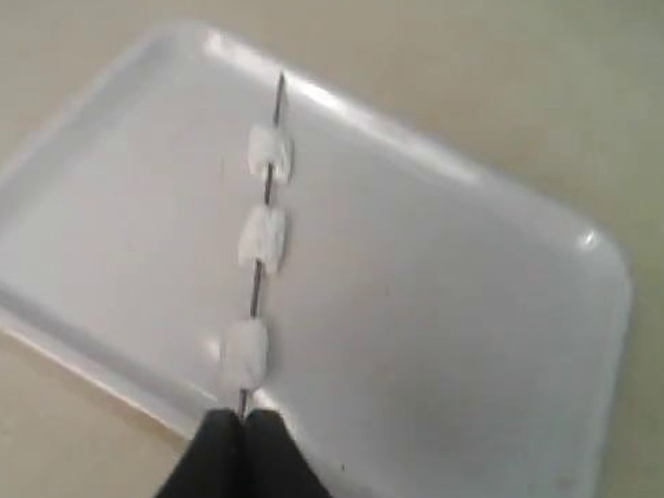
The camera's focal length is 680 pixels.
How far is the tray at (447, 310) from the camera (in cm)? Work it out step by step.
Physical size ≈ 26.0 cm
Edge pixels: (45, 129), (600, 453)
Apparent size = √((600 − 45)² + (453 − 129)²) = 643 px
Distance from the camera = focal length × physical size ÷ apparent size = 680 × 26.0 ÷ 643 = 27.5 cm
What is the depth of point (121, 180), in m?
0.293
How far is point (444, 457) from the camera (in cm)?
25.9
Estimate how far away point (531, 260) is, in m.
0.322
